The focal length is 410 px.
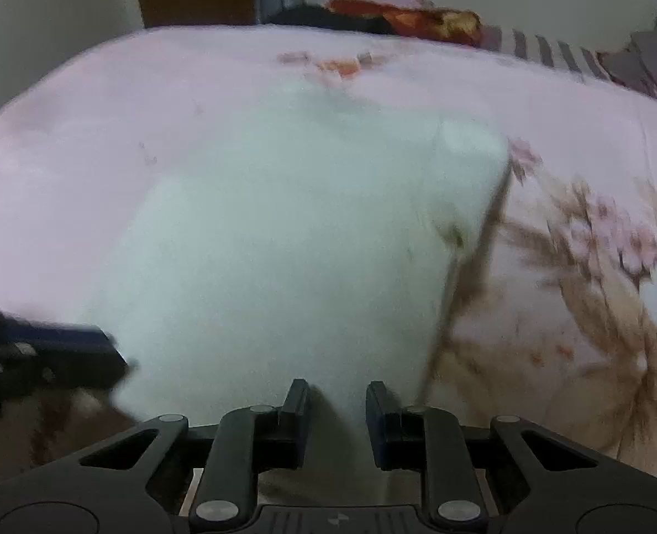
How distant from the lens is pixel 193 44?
493 mm

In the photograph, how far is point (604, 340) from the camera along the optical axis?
16.3 cm

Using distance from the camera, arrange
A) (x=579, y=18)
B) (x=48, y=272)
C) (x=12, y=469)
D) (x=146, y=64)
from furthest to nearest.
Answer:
(x=579, y=18)
(x=146, y=64)
(x=48, y=272)
(x=12, y=469)

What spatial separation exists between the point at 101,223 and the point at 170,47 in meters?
0.388

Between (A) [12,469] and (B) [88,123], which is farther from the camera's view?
(B) [88,123]

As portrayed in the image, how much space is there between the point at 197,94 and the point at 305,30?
21.9 centimetres

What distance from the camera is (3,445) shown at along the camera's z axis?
0.482ft

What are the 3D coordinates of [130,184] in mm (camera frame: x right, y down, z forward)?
(-145, -62, 274)

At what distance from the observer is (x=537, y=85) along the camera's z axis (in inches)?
14.14

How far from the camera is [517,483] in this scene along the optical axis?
2.42 inches

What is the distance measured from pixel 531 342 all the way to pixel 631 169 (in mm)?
208

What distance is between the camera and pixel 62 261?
227 millimetres

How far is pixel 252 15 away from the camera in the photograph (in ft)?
5.916

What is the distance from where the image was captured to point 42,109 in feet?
1.406

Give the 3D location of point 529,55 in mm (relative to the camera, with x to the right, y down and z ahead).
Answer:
(716, -783, 1228)

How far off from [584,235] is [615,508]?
205mm

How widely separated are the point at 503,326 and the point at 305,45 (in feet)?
1.350

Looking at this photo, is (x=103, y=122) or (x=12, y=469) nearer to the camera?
(x=12, y=469)

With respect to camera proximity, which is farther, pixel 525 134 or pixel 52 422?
pixel 525 134

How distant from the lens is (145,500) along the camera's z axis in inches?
2.13

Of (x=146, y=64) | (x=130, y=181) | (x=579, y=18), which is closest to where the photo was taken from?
(x=130, y=181)

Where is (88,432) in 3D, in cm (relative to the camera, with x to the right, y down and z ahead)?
(-11.0, 7.3, 15.4)

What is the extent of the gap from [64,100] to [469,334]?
54.5cm
